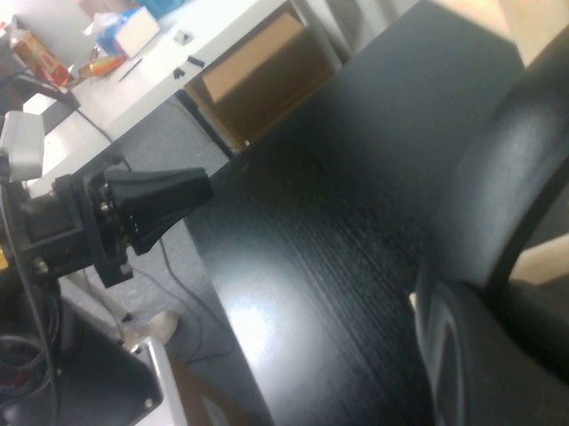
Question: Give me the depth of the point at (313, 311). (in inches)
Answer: 19.0in

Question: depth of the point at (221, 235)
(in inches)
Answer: 25.3in

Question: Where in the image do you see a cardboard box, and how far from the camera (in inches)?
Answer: (259, 67), 53.7in

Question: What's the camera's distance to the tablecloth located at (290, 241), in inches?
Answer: I'd need a view that shows the tablecloth, and this one doesn't.

